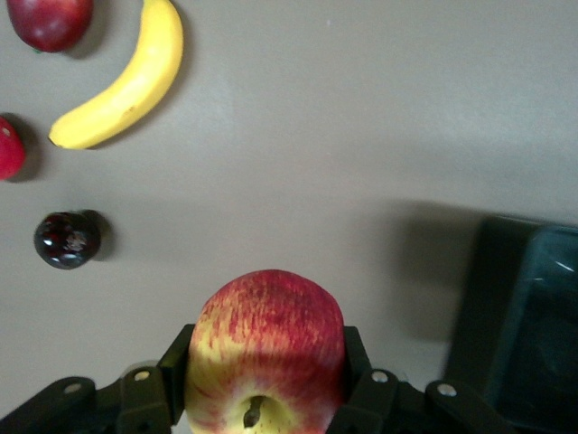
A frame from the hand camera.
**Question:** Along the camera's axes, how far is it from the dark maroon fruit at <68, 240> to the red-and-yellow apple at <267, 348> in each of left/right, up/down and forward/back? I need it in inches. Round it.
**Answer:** Right: 9 inches; down: 1 inch; back: 9 inches.

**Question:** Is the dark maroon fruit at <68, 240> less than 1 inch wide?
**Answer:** No.

